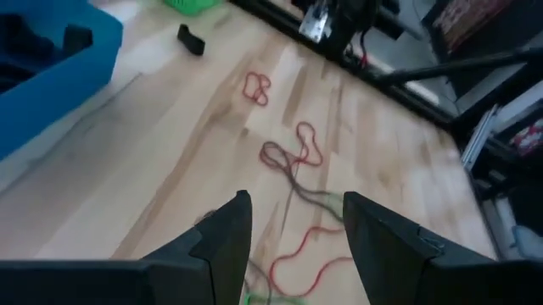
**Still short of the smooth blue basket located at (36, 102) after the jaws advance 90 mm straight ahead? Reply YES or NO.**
YES

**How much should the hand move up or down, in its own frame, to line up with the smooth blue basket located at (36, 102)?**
up 21 mm

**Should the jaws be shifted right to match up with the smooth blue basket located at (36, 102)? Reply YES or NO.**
NO

